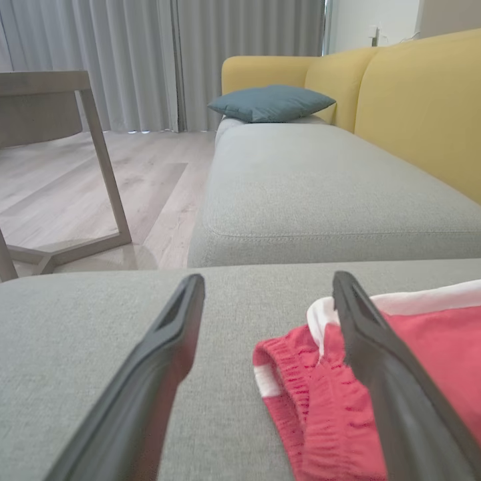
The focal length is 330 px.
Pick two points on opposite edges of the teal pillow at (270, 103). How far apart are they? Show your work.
True size ≈ 62.7 cm
Edges: (210, 103), (332, 103)
Apparent size = 332 - 210 = 122 px
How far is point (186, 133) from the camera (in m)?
3.316
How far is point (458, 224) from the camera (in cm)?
54.6
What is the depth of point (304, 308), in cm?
28.5
